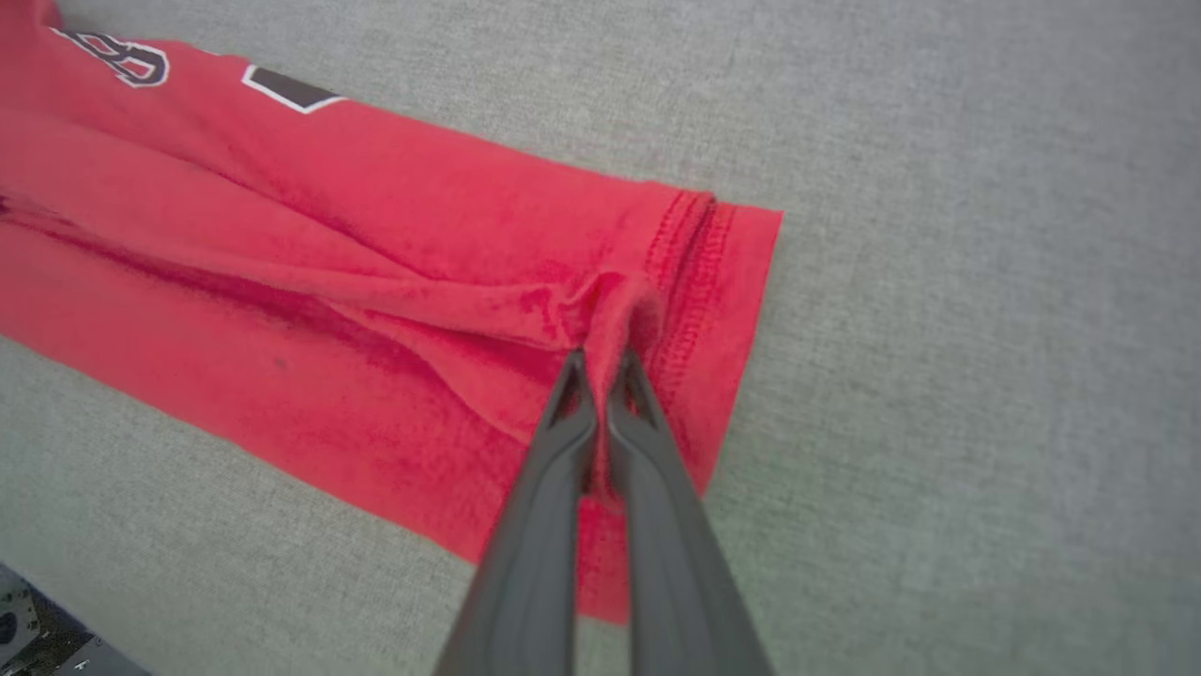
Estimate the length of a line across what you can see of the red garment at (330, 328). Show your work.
Actual size ≈ 12.1 cm
Endpoints: (289, 472), (393, 114)
Size in pixels = √((393 - 289)² + (472 - 114)²) = 373 px
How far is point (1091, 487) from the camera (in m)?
0.112
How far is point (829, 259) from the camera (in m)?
0.133
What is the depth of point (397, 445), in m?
0.136
